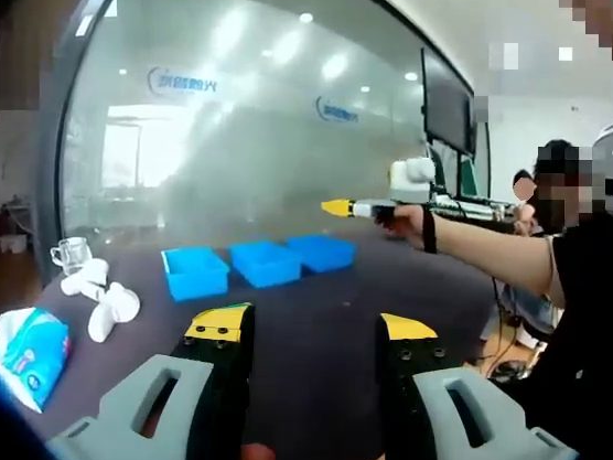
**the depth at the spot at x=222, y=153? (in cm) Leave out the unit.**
68.5

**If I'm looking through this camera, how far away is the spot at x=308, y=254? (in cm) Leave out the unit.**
60.0

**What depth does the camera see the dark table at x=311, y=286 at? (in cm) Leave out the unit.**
51.7

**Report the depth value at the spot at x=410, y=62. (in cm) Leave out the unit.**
111.2

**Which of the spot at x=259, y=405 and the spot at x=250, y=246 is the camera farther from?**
spot at x=250, y=246

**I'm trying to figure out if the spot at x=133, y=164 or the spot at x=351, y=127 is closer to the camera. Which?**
spot at x=133, y=164

